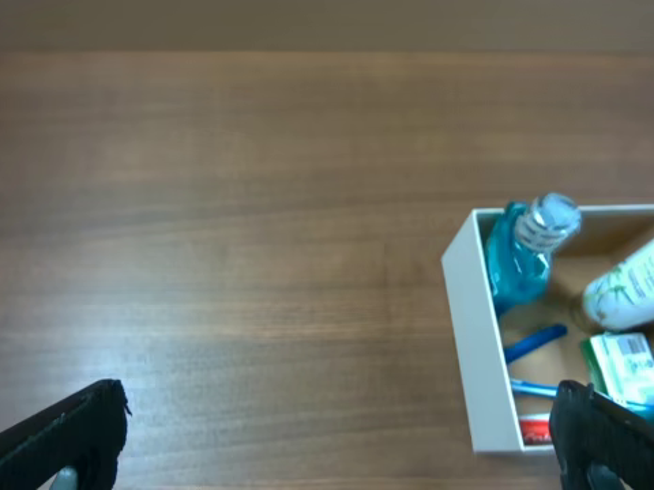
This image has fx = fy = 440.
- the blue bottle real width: 2 inches
